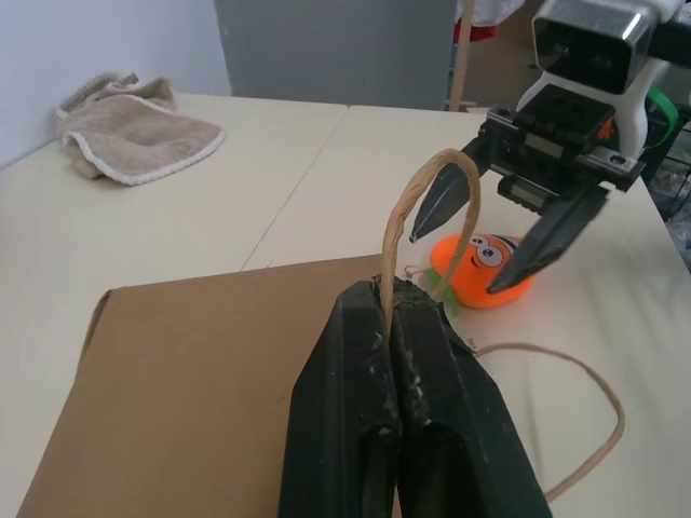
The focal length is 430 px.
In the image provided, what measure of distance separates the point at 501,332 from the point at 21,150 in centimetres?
68.0

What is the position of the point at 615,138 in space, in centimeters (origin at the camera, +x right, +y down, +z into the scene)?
(13.4, -6.2, 21.4)

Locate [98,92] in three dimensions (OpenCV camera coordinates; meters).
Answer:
(-0.406, -0.275, 0.687)

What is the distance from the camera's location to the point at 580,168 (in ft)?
0.670

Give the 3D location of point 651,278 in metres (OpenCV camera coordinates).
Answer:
(0.265, 0.015, 0.375)

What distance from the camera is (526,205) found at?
0.236 metres

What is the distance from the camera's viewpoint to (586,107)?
0.664 ft

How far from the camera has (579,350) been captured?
1.049 ft

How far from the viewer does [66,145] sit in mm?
596

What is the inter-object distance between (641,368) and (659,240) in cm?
17.1

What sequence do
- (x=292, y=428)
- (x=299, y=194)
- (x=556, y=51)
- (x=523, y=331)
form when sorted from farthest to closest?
(x=299, y=194) → (x=523, y=331) → (x=556, y=51) → (x=292, y=428)

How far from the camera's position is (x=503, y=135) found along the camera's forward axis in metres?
0.222

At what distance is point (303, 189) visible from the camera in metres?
0.516

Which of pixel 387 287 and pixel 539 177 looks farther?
pixel 539 177

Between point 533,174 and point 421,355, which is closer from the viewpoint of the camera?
point 421,355

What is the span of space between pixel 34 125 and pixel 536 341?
2.372 ft

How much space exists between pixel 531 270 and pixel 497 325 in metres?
0.165

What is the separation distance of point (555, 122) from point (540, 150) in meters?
0.015

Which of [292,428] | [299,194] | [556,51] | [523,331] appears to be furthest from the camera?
[299,194]

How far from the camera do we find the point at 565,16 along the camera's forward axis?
167 millimetres

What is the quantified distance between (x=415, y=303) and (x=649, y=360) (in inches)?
12.65

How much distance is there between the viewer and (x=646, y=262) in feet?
1.280

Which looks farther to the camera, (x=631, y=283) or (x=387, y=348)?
(x=631, y=283)
